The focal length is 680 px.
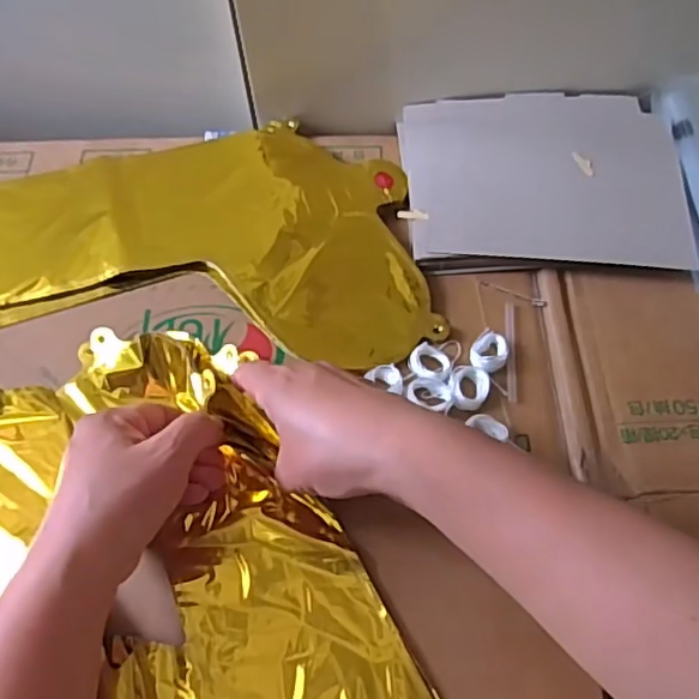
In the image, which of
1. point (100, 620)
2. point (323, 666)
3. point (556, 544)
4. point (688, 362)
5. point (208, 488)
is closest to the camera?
point (556, 544)

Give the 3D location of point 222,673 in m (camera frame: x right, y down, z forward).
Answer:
(-0.069, 0.176, 0.355)

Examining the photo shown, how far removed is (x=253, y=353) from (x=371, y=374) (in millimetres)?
82

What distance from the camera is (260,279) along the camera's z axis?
0.50 meters

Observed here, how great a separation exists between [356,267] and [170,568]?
242 millimetres

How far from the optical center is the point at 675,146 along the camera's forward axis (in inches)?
21.86

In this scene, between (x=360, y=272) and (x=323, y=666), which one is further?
(x=360, y=272)

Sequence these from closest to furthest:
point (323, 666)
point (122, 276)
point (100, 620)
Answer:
point (100, 620)
point (323, 666)
point (122, 276)

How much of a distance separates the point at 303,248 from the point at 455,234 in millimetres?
112

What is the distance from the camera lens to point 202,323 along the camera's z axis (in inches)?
19.28

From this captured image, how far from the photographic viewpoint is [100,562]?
1.033 ft

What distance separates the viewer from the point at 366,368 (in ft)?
1.50

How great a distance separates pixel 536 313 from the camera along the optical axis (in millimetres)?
489

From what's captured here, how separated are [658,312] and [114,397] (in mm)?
382

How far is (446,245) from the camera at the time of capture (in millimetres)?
499

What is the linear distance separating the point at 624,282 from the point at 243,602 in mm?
350

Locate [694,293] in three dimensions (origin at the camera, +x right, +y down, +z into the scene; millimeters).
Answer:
(254, -40, 492)

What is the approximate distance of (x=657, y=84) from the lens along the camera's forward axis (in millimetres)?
591

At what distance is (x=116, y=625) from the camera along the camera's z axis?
1.196 ft

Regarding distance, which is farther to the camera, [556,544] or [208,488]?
[208,488]

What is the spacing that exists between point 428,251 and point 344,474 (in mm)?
227

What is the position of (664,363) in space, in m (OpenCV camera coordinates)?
(0.216, 0.011, 0.456)

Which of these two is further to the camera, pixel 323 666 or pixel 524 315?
pixel 524 315
